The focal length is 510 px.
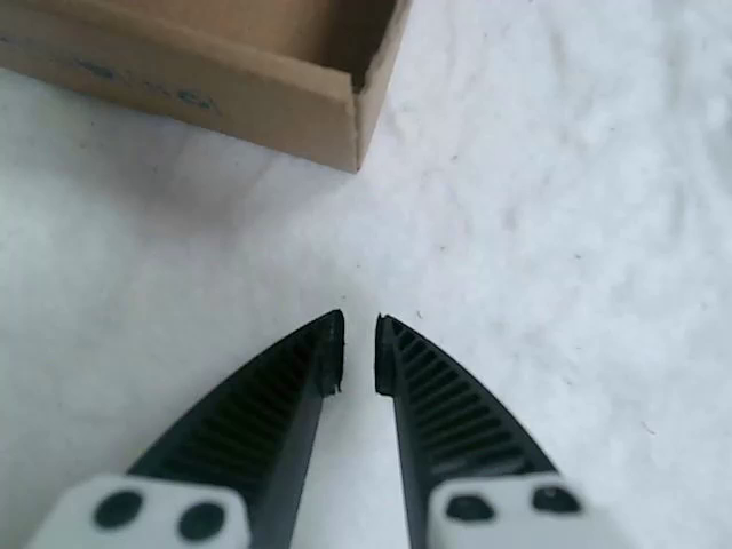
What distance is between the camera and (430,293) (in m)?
0.185

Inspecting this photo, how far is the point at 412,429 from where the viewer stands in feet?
0.326

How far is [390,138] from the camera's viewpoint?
0.188 metres

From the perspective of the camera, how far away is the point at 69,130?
0.182 meters

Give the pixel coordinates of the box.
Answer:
(344, 114)

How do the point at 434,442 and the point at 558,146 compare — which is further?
the point at 558,146

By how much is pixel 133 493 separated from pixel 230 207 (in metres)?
0.120

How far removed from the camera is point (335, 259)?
0.183 metres

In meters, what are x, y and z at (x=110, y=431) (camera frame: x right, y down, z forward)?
(-0.091, 0.053, 0.175)

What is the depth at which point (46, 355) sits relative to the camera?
6.86 inches

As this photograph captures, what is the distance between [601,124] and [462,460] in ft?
0.493

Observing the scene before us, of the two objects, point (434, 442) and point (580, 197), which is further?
point (580, 197)

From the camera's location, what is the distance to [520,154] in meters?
0.190

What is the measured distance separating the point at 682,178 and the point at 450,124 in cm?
8.8

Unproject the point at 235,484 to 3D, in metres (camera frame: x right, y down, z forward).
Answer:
(-0.024, 0.035, 0.086)

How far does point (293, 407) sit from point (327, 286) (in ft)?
0.264

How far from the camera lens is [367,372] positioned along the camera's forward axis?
182 mm
